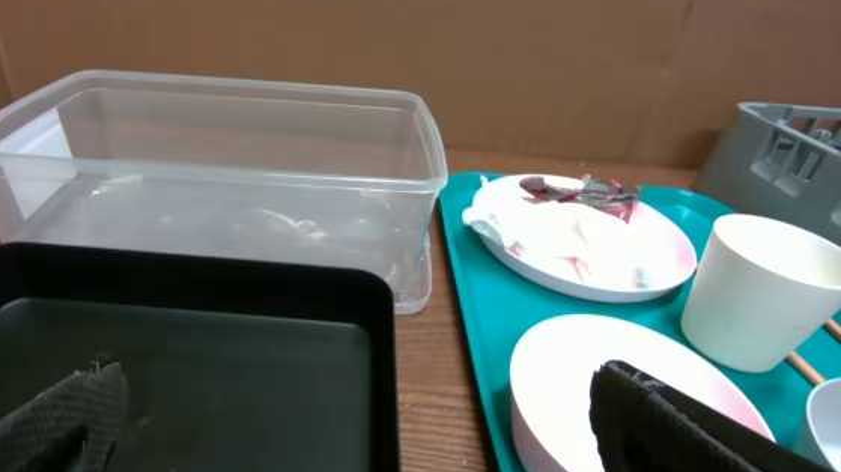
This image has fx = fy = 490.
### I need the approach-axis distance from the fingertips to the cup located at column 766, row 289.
16.2 centimetres

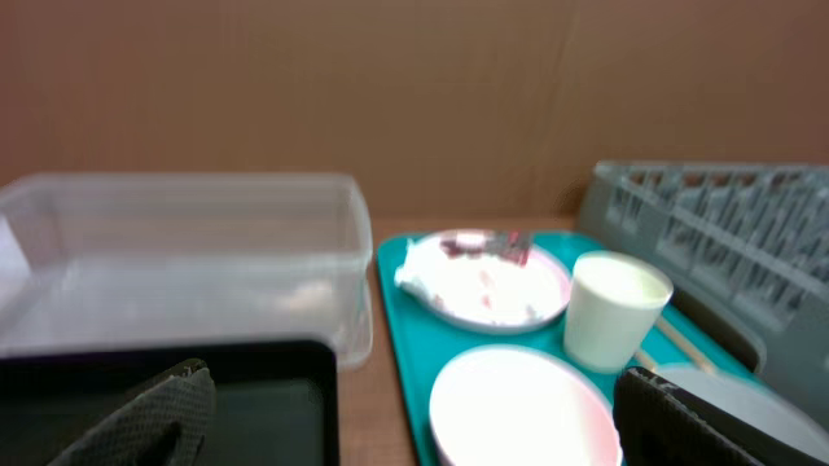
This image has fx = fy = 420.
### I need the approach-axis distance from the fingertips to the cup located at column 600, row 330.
20.8 centimetres

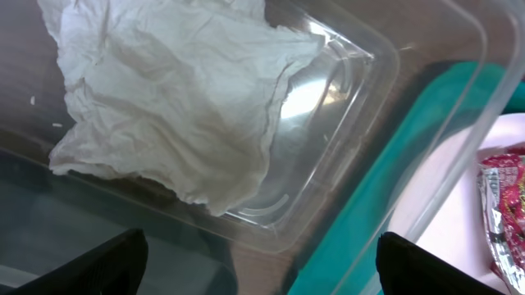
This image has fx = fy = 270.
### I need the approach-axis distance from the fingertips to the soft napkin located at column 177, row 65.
9.9 centimetres

